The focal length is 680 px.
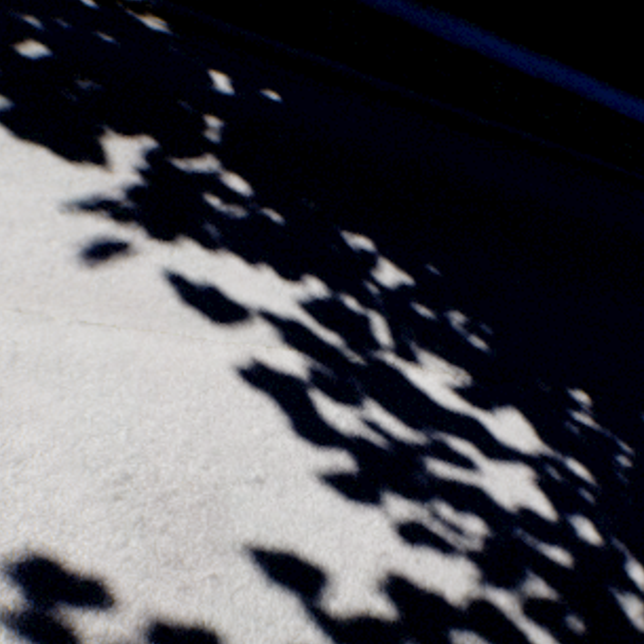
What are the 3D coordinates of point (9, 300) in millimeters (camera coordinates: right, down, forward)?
(-1918, -100, 4240)

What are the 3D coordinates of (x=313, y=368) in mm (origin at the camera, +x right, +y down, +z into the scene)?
(-62, 368, 4977)

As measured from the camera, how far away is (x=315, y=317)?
5.38m

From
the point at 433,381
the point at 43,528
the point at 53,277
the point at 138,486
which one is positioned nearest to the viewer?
the point at 43,528

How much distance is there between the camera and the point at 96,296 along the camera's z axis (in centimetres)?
457

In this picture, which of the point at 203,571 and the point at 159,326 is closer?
the point at 203,571

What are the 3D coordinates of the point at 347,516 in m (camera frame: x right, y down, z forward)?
(0.16, 1.25, 4.18)

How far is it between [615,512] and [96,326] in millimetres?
4245

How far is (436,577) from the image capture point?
13.5ft

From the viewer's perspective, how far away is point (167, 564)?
3471mm

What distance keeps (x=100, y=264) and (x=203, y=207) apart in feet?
3.99

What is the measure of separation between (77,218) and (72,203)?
0.15 m

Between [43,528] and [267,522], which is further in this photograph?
[267,522]

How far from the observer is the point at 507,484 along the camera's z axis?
5012 mm

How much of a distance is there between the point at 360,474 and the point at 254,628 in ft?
4.49

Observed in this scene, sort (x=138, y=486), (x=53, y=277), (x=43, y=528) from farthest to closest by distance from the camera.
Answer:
1. (x=53, y=277)
2. (x=138, y=486)
3. (x=43, y=528)

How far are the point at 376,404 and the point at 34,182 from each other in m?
2.92

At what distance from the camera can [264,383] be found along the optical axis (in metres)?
4.67

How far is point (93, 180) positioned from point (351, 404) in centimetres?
258

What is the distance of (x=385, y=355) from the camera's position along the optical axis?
543 centimetres

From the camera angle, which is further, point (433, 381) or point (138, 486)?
point (433, 381)

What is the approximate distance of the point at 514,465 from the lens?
17.0 ft

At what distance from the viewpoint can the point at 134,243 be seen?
5.07 m
